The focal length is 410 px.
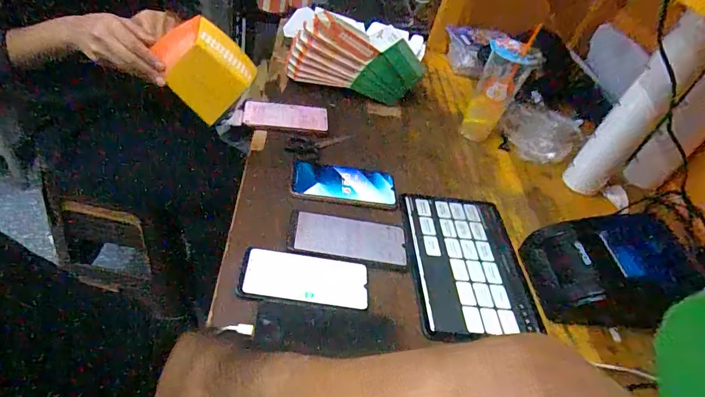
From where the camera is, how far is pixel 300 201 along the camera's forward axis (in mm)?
624

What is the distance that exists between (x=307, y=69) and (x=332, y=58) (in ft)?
0.18

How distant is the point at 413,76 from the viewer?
0.84 metres

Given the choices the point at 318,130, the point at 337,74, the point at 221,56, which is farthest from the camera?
the point at 337,74

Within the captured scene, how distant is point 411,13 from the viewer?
1692 mm

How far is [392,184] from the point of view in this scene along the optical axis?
682mm

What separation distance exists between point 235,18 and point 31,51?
3.760 feet

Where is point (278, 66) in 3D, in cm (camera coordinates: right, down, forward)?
(-15.7, -27.3, 85.1)

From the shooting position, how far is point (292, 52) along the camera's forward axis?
819mm

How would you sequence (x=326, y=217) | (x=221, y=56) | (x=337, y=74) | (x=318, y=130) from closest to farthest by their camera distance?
(x=221, y=56), (x=326, y=217), (x=318, y=130), (x=337, y=74)

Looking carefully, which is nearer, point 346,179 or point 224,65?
point 224,65

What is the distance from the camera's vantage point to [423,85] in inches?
33.82

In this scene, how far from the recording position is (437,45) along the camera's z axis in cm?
104.8

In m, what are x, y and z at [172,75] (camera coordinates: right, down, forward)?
(-0.250, -0.170, 0.555)

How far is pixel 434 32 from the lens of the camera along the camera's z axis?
1046 mm

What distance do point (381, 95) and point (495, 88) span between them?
0.686 feet

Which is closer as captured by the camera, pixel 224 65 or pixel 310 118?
pixel 224 65

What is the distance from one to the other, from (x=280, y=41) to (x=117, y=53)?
45.7 centimetres

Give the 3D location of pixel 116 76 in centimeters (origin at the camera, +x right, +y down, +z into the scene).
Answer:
(-33.5, -17.3, 55.9)

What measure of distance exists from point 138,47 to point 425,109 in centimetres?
54.5

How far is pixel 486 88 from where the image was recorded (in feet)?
2.63

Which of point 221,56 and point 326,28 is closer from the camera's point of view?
point 221,56

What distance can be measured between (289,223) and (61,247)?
0.988 feet
